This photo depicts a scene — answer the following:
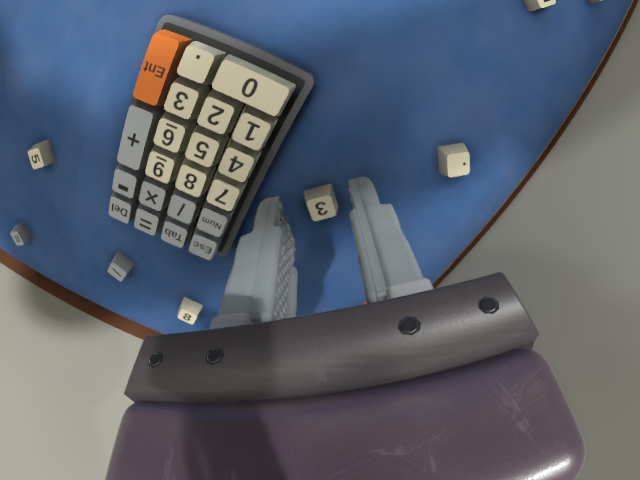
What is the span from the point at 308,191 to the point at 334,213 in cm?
2.1

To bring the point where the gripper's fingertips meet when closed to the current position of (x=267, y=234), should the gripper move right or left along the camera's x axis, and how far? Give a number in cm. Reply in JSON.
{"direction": "left", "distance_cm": 2.0}

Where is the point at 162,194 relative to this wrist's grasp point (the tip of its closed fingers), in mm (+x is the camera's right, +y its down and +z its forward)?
(-86, -11, 1)

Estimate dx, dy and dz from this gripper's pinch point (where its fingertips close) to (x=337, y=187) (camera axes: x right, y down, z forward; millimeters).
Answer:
(11, -19, 37)

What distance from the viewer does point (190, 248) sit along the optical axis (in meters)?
0.175

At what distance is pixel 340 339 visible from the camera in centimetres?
6.1

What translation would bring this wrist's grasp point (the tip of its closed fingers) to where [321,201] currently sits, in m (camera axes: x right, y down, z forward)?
(0.001, -0.009, 0.029)

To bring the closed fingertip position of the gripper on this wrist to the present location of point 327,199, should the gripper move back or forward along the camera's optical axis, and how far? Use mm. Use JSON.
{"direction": "forward", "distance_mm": 29}

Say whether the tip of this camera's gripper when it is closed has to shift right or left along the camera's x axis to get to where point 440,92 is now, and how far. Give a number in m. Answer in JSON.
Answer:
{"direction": "right", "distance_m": 0.069}

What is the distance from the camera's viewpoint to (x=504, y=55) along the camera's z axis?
139 mm

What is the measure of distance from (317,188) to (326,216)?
0.059ft

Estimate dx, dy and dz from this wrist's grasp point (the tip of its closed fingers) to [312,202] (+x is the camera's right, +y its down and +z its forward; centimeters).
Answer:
(-0.4, -0.8, 3.0)

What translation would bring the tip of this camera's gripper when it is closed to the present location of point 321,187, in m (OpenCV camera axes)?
(0.001, -0.018, 0.035)

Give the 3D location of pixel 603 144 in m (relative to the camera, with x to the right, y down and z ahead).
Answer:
(0.177, -0.059, 0.130)

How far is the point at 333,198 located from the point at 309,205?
1.5 centimetres

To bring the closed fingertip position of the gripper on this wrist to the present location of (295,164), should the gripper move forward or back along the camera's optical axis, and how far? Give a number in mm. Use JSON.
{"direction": "forward", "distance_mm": 28}

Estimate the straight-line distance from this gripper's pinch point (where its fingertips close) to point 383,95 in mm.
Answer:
75

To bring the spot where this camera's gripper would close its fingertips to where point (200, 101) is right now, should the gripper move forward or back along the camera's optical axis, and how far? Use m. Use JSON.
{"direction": "back", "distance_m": 0.021}

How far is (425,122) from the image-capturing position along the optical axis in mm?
166

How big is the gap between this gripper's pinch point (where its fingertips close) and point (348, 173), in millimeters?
45
